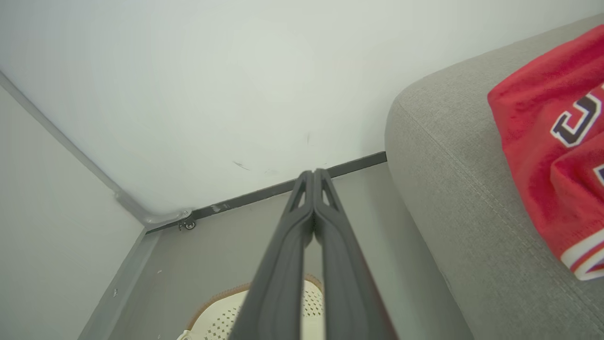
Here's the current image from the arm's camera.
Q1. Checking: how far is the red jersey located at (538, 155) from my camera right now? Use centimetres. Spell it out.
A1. Eighteen centimetres

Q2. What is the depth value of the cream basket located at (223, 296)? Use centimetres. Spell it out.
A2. Fifty-one centimetres

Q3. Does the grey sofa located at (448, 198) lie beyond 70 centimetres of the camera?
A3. No

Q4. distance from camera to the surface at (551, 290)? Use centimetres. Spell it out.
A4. Eighteen centimetres

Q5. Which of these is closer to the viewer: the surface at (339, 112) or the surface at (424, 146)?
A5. The surface at (424, 146)

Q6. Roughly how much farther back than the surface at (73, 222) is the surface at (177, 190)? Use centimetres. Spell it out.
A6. Twenty centimetres

